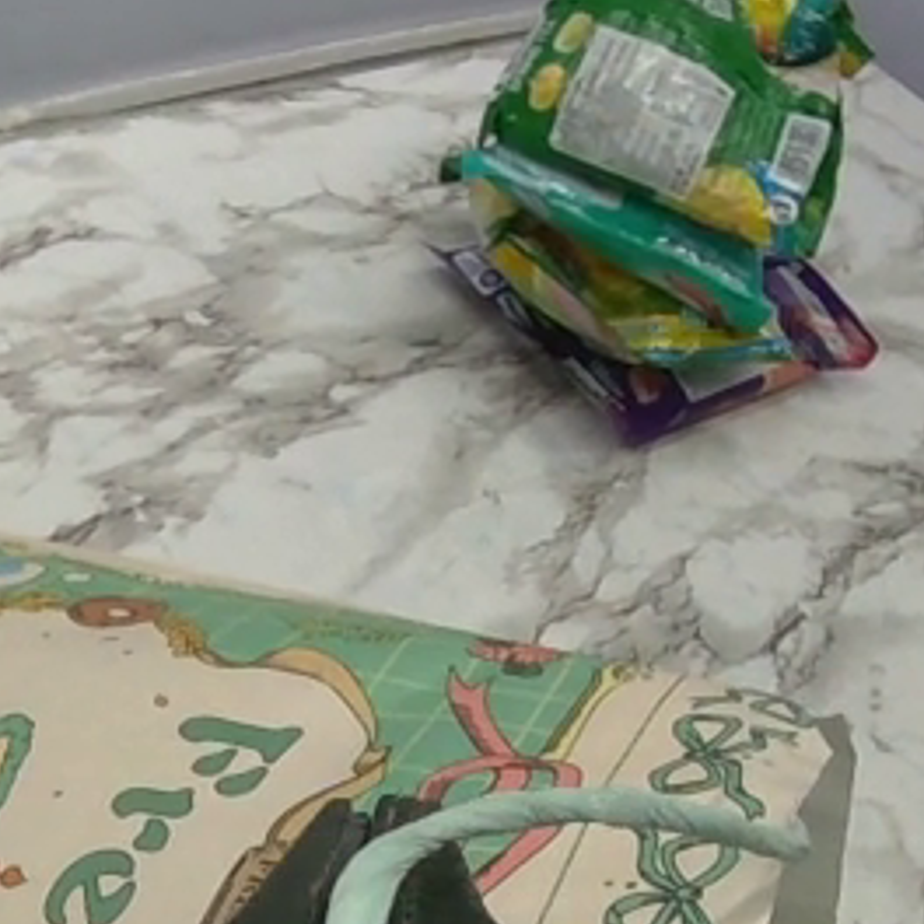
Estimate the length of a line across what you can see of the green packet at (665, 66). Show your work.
Real size ≈ 12.4 cm
Opposite edges: (545, 18), (841, 136)
Size in pixels = sqrt((841 - 545)^2 + (136 - 18)^2) = 319 px
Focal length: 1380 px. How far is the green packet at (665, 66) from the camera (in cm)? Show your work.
Distance from the camera = focal length * real size / size in pixels = 1380 * 12.4 / 319 = 53.6 cm
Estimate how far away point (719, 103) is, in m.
0.52
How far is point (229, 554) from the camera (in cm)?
50.7
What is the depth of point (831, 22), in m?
0.54
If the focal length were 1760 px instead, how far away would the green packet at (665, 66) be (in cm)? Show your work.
Distance from the camera = focal length * real size / size in pixels = 1760 * 12.4 / 319 = 68.4 cm
